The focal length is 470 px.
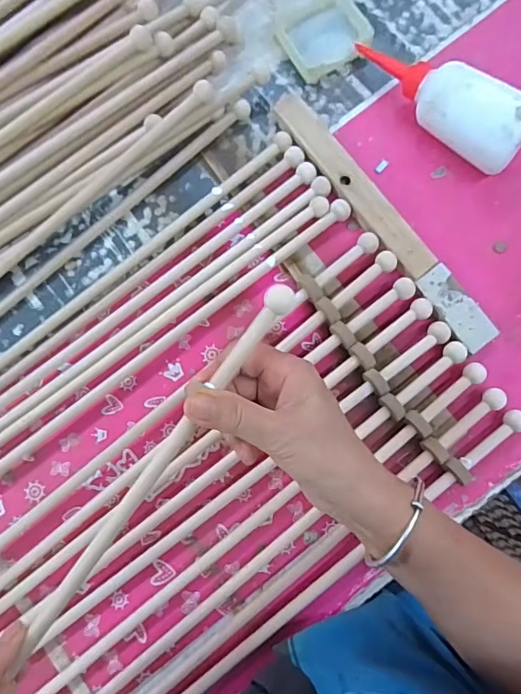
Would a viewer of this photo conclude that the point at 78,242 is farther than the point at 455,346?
Yes

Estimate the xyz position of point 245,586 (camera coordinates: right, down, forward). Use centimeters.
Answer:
(-1.3, 20.7, 39.1)

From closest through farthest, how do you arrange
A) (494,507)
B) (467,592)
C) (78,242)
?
(467,592), (78,242), (494,507)

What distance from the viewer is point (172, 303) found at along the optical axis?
443 mm

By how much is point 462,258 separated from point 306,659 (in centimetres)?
36.9

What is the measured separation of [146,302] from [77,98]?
19.2cm

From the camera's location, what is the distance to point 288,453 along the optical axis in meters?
0.274

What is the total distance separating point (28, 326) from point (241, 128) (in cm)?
27.9

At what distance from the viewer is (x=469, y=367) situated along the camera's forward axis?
0.402 m

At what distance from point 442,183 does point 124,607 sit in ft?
1.578

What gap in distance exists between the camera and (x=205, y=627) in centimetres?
38.3

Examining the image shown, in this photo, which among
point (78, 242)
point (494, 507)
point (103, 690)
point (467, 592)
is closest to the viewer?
point (467, 592)

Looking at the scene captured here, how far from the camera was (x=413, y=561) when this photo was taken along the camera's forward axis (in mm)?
283

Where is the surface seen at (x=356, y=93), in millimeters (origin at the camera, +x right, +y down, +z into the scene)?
(94, -244, 477)

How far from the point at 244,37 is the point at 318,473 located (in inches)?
17.45

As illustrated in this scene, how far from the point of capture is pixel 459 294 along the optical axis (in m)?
0.419

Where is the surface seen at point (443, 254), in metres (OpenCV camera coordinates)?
(0.172, -0.085, 0.448)

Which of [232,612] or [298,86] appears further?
[298,86]

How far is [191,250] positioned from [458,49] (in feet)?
1.070

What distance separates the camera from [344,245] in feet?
1.482

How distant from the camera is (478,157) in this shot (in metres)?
0.426

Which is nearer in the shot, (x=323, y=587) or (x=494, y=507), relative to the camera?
(x=323, y=587)

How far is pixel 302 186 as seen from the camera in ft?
1.480
